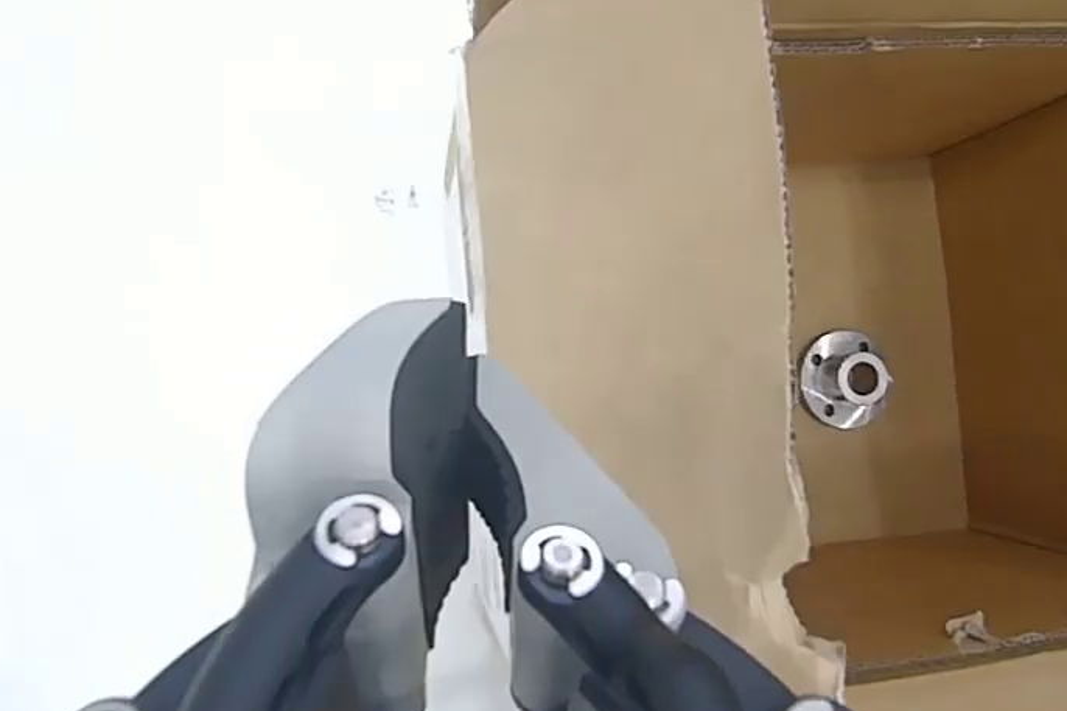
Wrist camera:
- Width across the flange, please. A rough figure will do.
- 5 centimetres
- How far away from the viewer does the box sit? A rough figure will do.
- 19 centimetres
